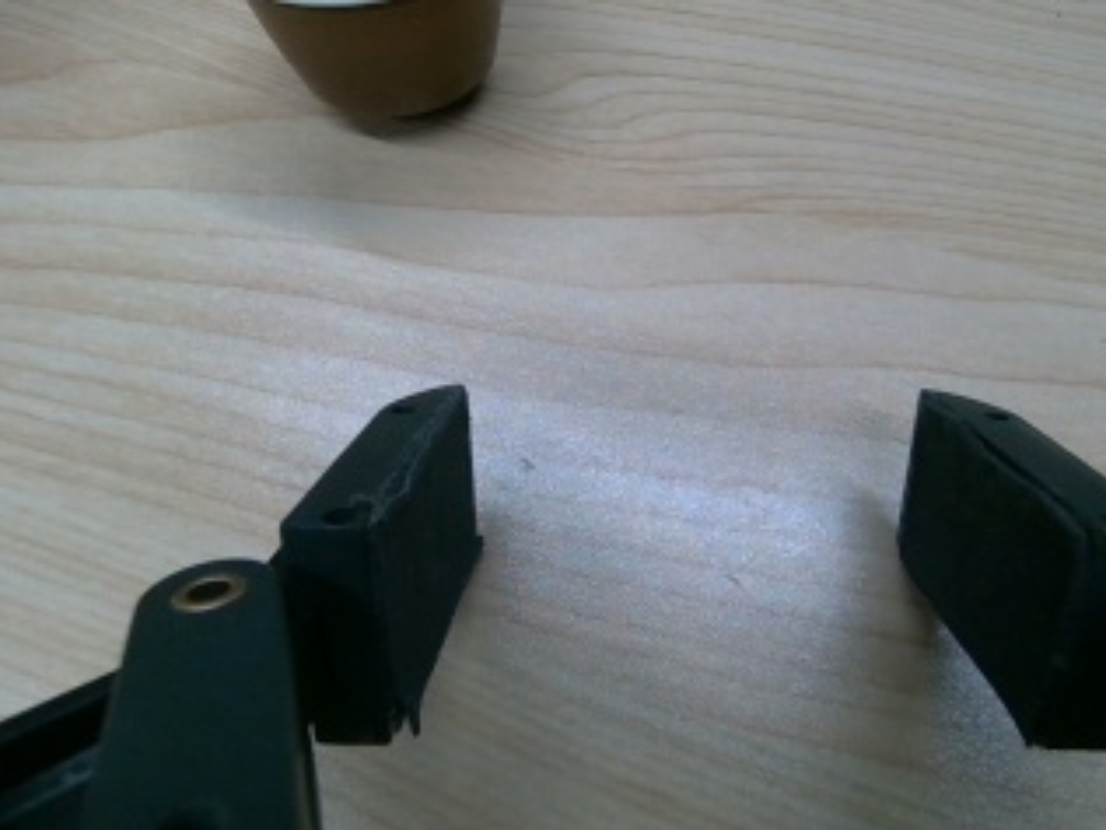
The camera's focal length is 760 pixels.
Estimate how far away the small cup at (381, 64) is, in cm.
13.0
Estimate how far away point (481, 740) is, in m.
0.09
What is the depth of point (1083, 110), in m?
0.15
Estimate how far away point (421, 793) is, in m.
0.09
